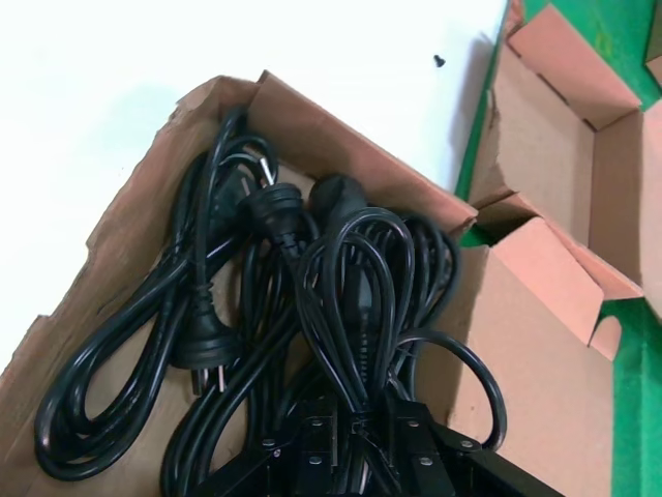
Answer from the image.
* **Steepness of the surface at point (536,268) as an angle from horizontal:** 26°
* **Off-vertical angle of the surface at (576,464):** 83°
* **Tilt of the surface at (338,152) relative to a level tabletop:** 80°
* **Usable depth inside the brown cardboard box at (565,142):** 53 mm
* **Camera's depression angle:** 58°
